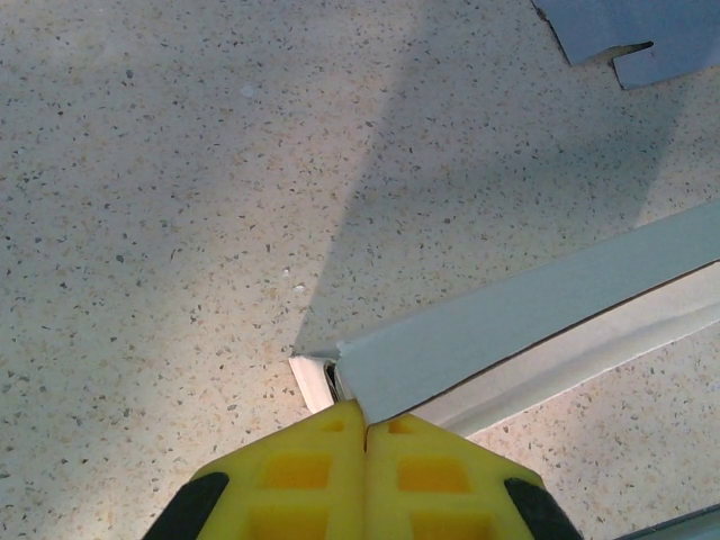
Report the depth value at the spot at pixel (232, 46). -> That's 25.6 cm.
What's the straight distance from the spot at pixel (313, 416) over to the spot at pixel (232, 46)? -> Looks like 24.5 cm.
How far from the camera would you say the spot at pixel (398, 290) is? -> 24.2 cm from the camera.
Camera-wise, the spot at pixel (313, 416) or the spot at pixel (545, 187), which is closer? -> The spot at pixel (313, 416) is nearer the lens.
